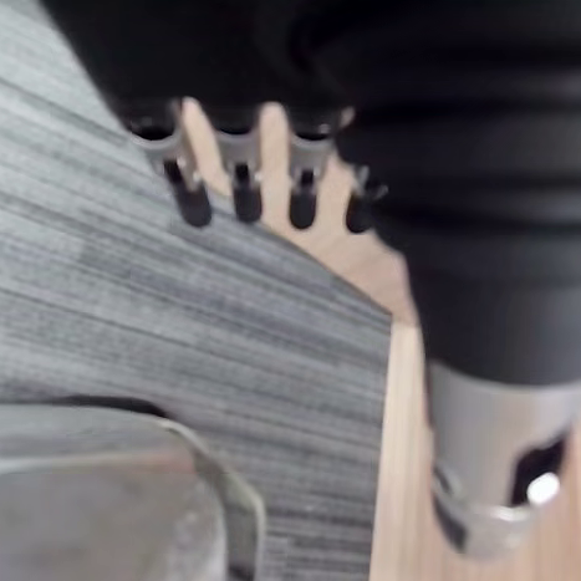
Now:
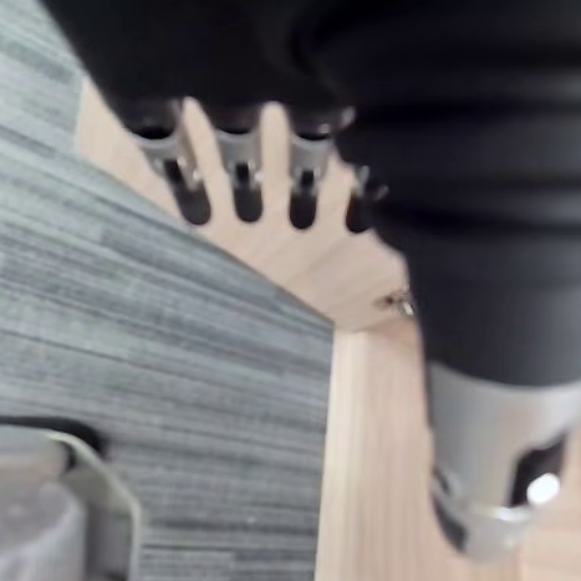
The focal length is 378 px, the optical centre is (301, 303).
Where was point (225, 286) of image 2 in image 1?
[284, 275]
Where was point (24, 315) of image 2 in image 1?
[100, 299]
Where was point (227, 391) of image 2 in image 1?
[285, 379]
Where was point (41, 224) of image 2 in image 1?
[115, 212]
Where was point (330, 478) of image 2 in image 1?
[386, 472]
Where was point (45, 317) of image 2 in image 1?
[119, 302]
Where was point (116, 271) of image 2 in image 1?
[182, 259]
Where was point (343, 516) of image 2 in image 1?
[401, 512]
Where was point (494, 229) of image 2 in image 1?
on the gripper
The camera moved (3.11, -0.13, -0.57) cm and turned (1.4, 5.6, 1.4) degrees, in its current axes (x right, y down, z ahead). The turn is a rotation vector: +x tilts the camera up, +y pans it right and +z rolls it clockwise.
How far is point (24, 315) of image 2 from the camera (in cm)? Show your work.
Match in image 1: (100, 299)
Lens distortion: small
With the camera's turn undone = (100, 299) rotated by (-1.4, -5.6, -1.4) degrees = (50, 314)
Shift in x = 50 − 24 = 26 px
Pixels from centre = 50 − 301 = -251 px
Depth = (focal length × move right − pixels from centre × move ahead) / shift = (378 × 3.11 − (-251) × (-0.57)) / 26 = (1175.58 − 143.07) / 26 = 1032.51 / 26 = 39.7 cm
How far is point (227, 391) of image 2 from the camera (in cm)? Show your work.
Match in image 1: (285, 379)
Lens distortion: small
With the camera's turn undone = (285, 379) rotated by (-1.4, -5.6, -1.4) degrees = (250, 390)
Shift in x = 250 − 227 = 23 px
Pixels from centre = 250 − 301 = -51 px
Depth = (focal length × move right − pixels from centre × move ahead) / shift = (378 × 3.11 − (-51) × (-0.57)) / 23 = (1175.58 − 29.07) / 23 = 1146.51 / 23 = 49.8 cm
